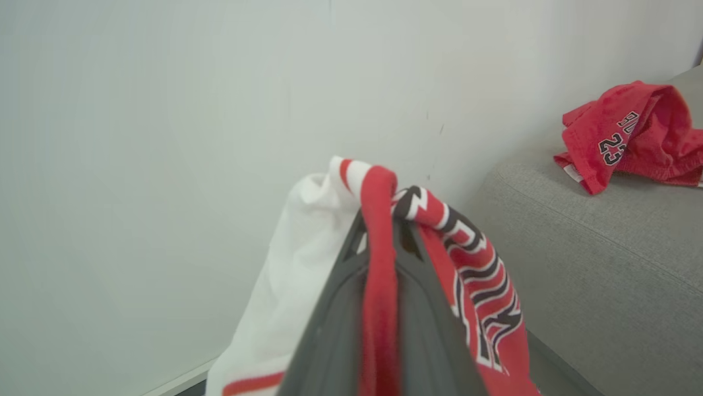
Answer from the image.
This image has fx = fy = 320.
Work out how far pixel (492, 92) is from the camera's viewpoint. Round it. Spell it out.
Sixty-two centimetres.

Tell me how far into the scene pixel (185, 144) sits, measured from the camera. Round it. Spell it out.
Forty-one centimetres.

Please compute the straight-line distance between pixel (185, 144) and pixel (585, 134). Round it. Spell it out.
Fifty-three centimetres.

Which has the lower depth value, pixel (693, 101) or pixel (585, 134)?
Pixel (585, 134).

